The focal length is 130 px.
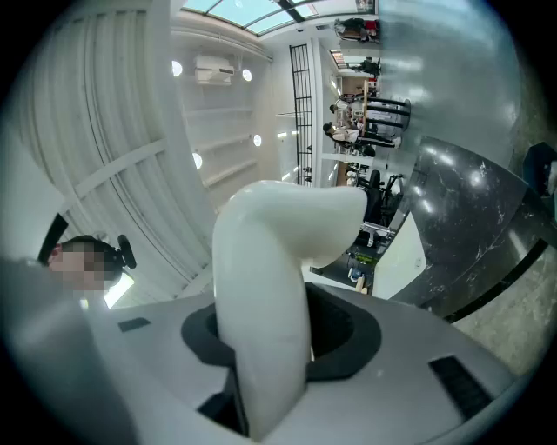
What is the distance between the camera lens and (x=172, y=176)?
1.241 metres

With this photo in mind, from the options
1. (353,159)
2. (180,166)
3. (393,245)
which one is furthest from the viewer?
(353,159)

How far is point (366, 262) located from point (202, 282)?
7.437 feet

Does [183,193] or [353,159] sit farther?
[353,159]

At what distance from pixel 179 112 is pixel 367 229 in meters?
1.919

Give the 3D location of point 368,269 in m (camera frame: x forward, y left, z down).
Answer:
(0.775, -0.617, 0.350)

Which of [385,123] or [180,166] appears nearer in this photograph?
[180,166]

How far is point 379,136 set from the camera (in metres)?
1.888

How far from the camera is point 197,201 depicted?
4.826 ft

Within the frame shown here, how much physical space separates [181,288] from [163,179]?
1668 millimetres

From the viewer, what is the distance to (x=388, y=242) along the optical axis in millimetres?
599

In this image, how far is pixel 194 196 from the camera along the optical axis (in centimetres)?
142.4

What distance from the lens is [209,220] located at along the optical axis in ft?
5.557

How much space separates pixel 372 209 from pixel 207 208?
7.271 feet

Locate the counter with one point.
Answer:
[461, 227]

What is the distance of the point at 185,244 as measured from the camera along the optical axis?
1.669 metres

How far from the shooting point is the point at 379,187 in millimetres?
1873

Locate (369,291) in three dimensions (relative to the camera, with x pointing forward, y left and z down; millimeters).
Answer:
(616, -521, 418)
